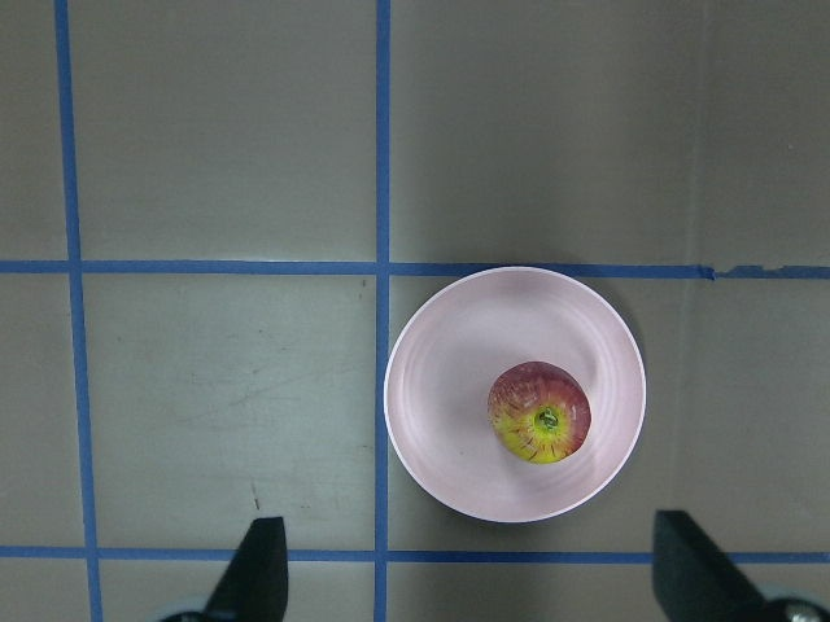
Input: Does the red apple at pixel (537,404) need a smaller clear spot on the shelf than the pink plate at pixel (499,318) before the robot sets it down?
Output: yes
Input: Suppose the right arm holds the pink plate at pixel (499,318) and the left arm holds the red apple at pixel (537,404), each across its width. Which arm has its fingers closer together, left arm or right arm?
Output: left arm
